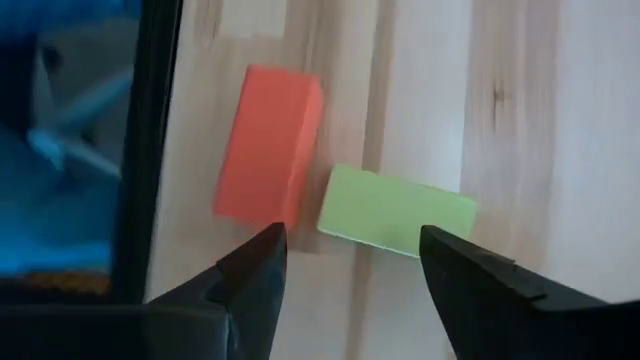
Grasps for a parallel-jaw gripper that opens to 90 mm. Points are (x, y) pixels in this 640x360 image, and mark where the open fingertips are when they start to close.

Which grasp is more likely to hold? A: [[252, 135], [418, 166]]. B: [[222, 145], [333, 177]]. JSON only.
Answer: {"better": "B", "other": "blocked"}

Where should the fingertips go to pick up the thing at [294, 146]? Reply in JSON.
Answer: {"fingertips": [[223, 143], [335, 167]]}

